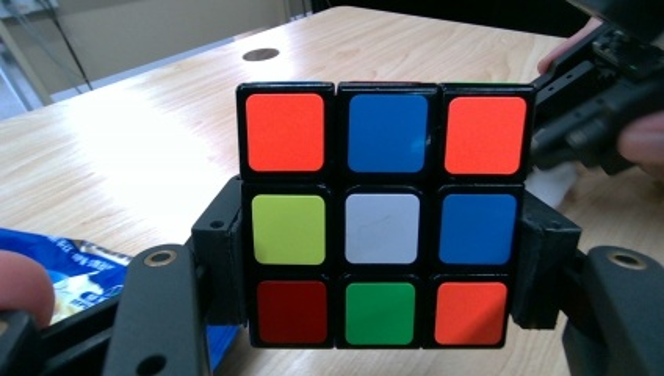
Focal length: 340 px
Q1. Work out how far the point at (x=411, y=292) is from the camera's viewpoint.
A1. The camera is 7.9 centimetres from the point at (x=411, y=292).

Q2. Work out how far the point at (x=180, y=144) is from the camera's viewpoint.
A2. The camera is 29.2 centimetres from the point at (x=180, y=144).

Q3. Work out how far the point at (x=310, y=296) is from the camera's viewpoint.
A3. The camera is 8.0 centimetres from the point at (x=310, y=296).

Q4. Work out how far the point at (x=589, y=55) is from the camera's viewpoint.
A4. The camera is 19.8 centimetres from the point at (x=589, y=55).

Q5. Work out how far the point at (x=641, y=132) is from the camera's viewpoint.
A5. The camera is 15.1 centimetres from the point at (x=641, y=132).

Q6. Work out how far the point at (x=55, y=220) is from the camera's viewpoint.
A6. The camera is 23.0 centimetres from the point at (x=55, y=220).

